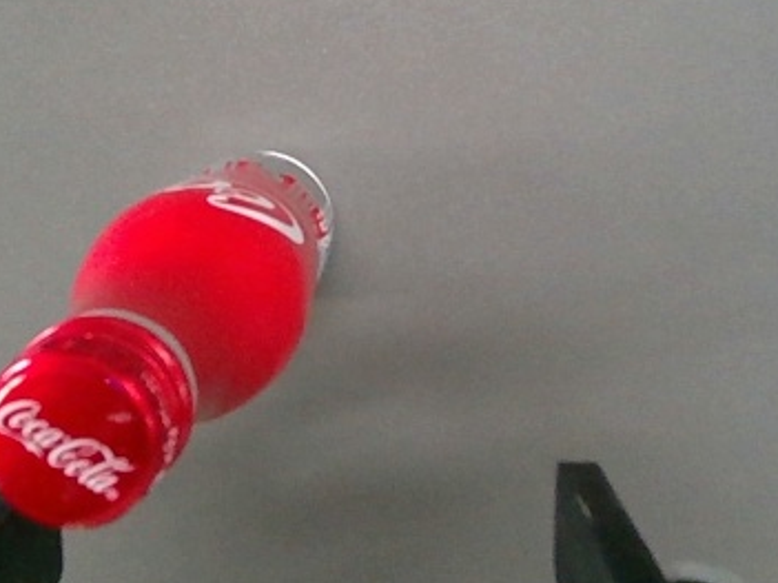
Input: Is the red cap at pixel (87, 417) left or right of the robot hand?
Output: left
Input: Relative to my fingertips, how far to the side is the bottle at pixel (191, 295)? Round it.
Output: 0.02 metres to the left
